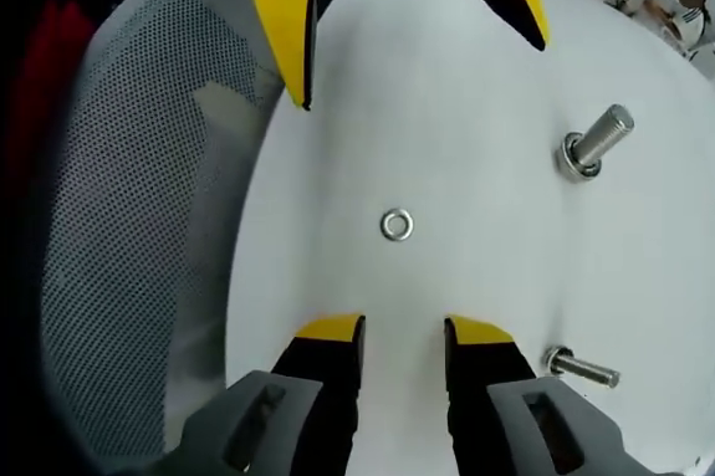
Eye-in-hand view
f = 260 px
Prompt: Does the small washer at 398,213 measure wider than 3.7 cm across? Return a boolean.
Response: False

